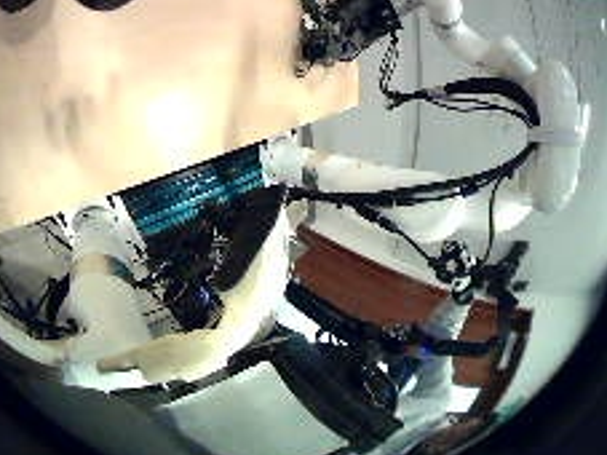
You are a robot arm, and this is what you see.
<question>i need the depth for the spot at (453, 169)
Give it in centimetres. Round it. Say it as you would aloud.</question>
<answer>Ninety-six centimetres</answer>
<question>Say whether the spot at (274, 76) sits closer to the lens than the spot at (327, 258) does.</question>
<answer>Yes</answer>
<question>distance camera the spot at (153, 41)
Give it in centimetres. Round it. Say it as you would aloud.</question>
<answer>Sixteen centimetres</answer>
<question>The spot at (423, 279) — depth? Give it in centimetres. Round it. Say it as you would aloud.</question>
<answer>One hundred forty-one centimetres</answer>
<question>Range to the spot at (298, 306)? Give it in centimetres. Round it. Say it as you would aloud.</question>
<answer>Eighty-five centimetres</answer>
<question>Camera-to-spot at (167, 188) range? Give it in centimetres. Round it. Say it as you would aloud.</question>
<answer>Thirty-six centimetres</answer>
